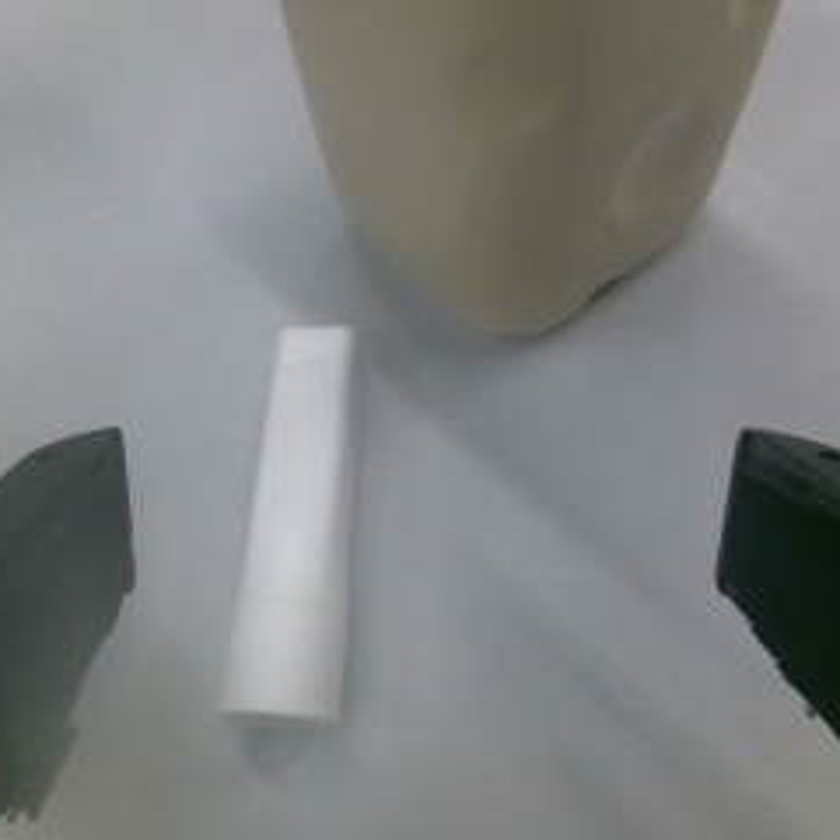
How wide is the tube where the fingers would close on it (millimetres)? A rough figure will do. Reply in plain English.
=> Best guess: 21 mm.
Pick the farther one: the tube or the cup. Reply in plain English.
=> The farther one is the tube.
